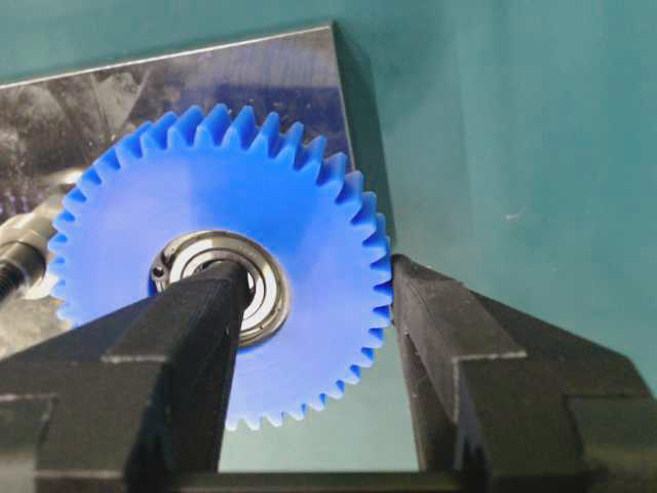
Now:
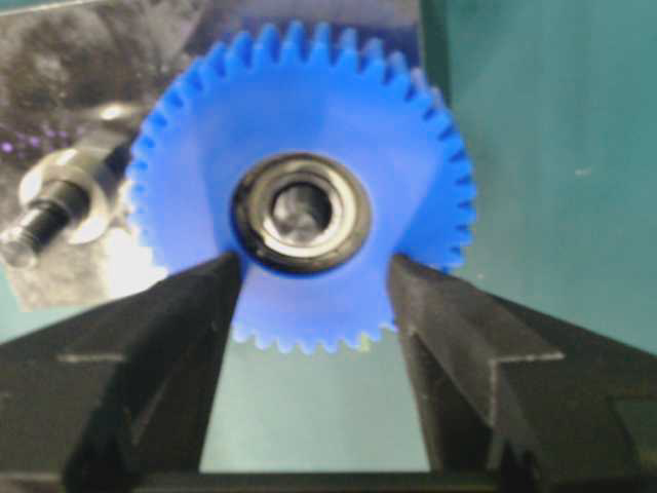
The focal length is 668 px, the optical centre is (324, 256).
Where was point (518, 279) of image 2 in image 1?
hidden
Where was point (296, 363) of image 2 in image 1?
hidden
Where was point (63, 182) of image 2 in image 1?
[20, 243]
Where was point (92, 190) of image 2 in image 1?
[46, 252]
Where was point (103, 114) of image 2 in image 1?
[62, 180]
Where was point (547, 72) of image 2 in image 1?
[469, 128]
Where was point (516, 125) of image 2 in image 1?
[446, 177]
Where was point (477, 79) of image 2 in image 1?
[406, 136]
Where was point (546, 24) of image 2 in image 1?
[464, 85]
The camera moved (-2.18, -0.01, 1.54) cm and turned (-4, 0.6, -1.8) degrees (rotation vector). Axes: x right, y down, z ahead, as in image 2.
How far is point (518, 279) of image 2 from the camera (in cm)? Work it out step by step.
Match in image 1: hidden, so can't triangulate
Estimated depth ≈ 25.4 cm
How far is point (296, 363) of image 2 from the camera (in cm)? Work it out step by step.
Match in image 1: hidden, so can't triangulate
Estimated depth ≈ 27.9 cm
